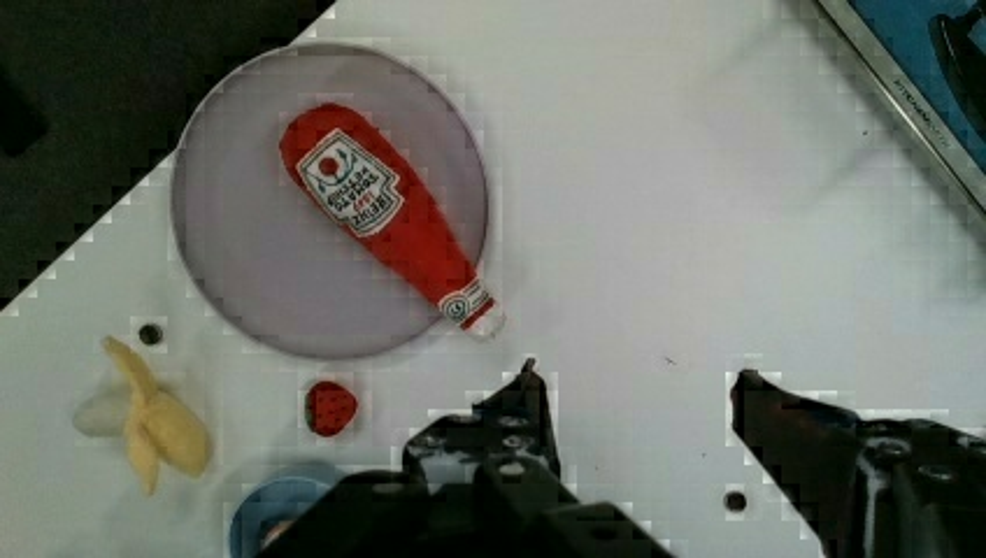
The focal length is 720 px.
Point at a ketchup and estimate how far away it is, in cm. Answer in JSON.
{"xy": [384, 219], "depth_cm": 52.9}
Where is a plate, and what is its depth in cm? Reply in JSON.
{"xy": [231, 254], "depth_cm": 56.2}
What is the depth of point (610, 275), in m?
0.577
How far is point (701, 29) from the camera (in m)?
0.580
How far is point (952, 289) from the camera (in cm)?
58.3
